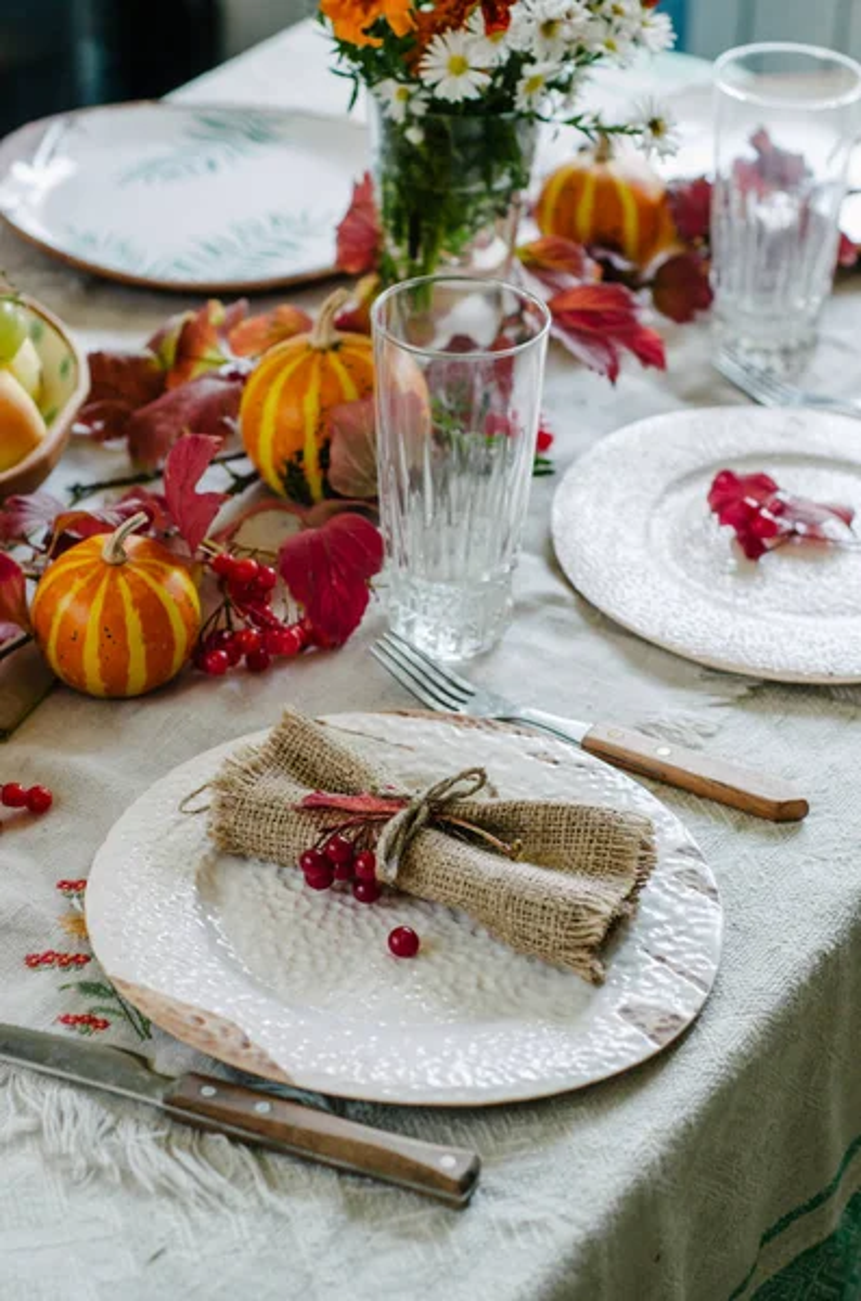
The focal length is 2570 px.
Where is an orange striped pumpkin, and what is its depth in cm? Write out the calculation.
Position in the image: (302, 404)
Edges: (272, 486), (343, 293)
Apparent span = sqrt((343 - 272)^2 + (486 - 293)^2) = 206 px
Actual span: about 9.9 cm
Depth = focal length * actual span / apparent span = 2570 * 9.9 / 206 = 123.5 cm
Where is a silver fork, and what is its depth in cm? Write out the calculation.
Position in the image: (593, 736)
Edges: (371, 653), (805, 814)
Apparent span = sqrt((805 - 371)^2 + (814 - 653)^2) = 463 px
Actual span: about 19.0 cm
Depth = focal length * actual span / apparent span = 2570 * 19.0 / 463 = 105.5 cm
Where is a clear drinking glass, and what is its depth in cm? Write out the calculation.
Position in the image: (456, 454)
Edges: (447, 658), (460, 280)
Apparent span = sqrt((460 - 447)^2 + (658 - 280)^2) = 378 px
Actual span: about 16.6 cm
Depth = focal length * actual span / apparent span = 2570 * 16.6 / 378 = 112.9 cm
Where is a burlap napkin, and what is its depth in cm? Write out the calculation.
Position in the image: (441, 861)
Edges: (220, 775), (632, 900)
Apparent span = sqrt((632 - 220)^2 + (900 - 775)^2) = 431 px
Actual span: about 16.3 cm
Depth = focal length * actual span / apparent span = 2570 * 16.3 / 431 = 97.2 cm
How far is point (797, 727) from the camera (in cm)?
109.5
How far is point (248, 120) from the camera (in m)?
1.66
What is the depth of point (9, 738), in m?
1.10
